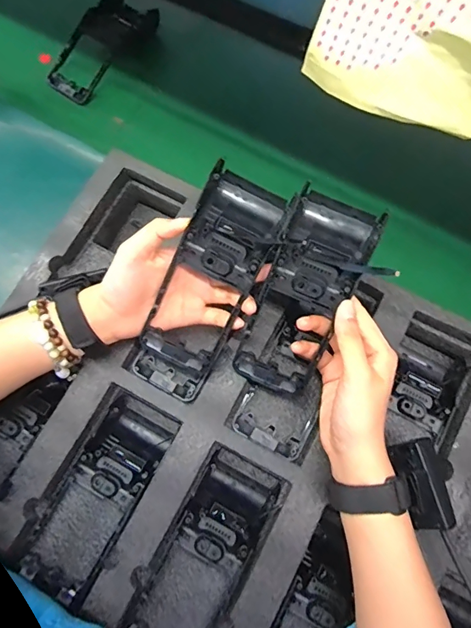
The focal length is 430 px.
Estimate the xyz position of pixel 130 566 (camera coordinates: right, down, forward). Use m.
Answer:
(-0.092, 0.222, 0.378)

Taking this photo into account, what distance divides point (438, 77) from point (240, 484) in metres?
0.398

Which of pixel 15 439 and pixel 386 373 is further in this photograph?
pixel 15 439

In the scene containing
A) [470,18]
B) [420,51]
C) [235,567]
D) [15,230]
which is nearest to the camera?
[470,18]

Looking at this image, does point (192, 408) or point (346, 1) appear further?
point (192, 408)

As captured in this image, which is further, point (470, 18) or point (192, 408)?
point (192, 408)

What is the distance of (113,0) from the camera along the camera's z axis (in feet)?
2.044

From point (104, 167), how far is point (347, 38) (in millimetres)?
299

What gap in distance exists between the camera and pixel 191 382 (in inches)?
17.05

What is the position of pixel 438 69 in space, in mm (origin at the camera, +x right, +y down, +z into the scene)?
(119, -143, 252)

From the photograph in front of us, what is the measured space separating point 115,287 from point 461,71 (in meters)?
0.287

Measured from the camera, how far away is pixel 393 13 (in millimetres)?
234

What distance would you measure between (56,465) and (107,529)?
0.254 feet

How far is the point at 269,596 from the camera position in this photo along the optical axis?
373 millimetres

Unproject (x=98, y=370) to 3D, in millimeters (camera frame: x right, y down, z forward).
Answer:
(-135, 56, 423)

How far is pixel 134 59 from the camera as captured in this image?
620mm

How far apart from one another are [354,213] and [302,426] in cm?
21.0

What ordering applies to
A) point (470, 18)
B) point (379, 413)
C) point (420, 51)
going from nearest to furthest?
1. point (470, 18)
2. point (420, 51)
3. point (379, 413)

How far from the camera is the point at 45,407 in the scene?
0.445m

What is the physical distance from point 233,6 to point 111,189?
0.480 meters

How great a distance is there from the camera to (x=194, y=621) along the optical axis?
1.271ft

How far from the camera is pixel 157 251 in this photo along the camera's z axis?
374 millimetres

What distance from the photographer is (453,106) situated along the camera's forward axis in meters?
0.272
